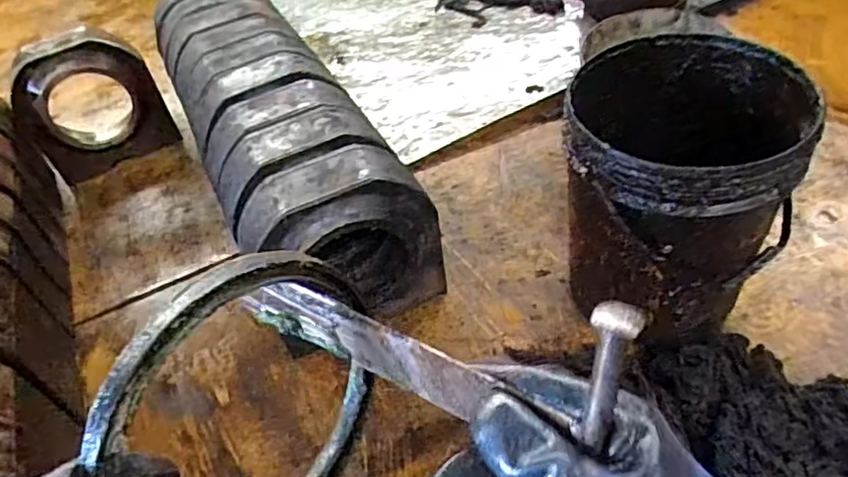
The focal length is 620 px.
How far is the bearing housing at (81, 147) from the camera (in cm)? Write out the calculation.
Endpoints: (40, 39), (106, 171)
Real size ≈ 33.9 cm
Size in pixels = √((106 − 40)² + (171 − 39)²) = 148 px
Distance from the camera = focal length × real size ÷ size in pixels = 620 × 33.9 ÷ 148 = 142.0 cm
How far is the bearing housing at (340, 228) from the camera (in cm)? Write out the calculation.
Endpoints: (233, 233), (440, 232)
Real size ≈ 31.8 cm
Size in pixels = √((440 − 233)² + (233 − 232)²) = 207 px
Distance from the camera = focal length × real size ÷ size in pixels = 620 × 31.8 ÷ 207 = 95.2 cm
